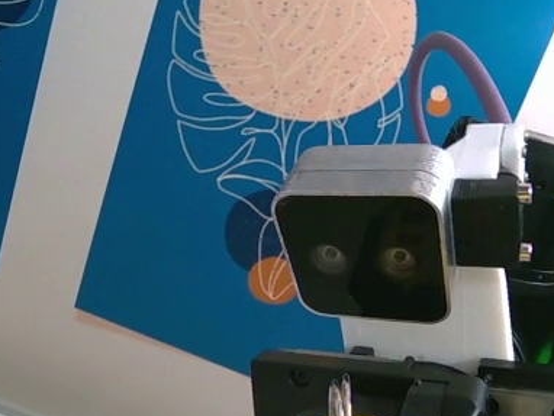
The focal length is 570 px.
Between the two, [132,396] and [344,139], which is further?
[132,396]

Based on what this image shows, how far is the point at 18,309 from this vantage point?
0.768m

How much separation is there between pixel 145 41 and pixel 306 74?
0.187 m

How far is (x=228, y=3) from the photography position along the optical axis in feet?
2.116

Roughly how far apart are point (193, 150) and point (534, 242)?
52.4 centimetres

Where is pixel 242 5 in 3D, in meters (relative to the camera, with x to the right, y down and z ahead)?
(-0.036, -0.221, 0.642)

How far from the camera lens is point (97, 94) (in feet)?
2.275

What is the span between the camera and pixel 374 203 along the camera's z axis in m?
0.134

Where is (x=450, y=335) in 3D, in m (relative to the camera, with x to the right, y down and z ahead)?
(0.052, 0.039, 0.166)

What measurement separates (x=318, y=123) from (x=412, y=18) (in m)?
0.152

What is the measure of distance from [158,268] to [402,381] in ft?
1.961

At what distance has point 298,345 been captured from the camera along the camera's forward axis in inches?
27.67

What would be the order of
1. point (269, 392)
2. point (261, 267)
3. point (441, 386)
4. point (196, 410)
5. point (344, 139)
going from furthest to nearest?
point (196, 410) > point (261, 267) > point (344, 139) > point (269, 392) > point (441, 386)

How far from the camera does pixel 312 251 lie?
0.150 m

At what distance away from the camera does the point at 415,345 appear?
0.565 ft

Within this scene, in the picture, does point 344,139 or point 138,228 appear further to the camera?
point 138,228

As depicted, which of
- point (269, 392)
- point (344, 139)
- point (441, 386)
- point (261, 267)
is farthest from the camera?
point (261, 267)

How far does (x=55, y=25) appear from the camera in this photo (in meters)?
0.688

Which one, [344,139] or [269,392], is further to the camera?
[344,139]

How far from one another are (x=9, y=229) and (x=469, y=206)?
0.726 meters

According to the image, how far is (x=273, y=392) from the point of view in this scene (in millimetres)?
168

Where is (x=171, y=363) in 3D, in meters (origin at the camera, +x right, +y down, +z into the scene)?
(-0.134, 0.200, 0.741)

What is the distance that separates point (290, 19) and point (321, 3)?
0.122 feet
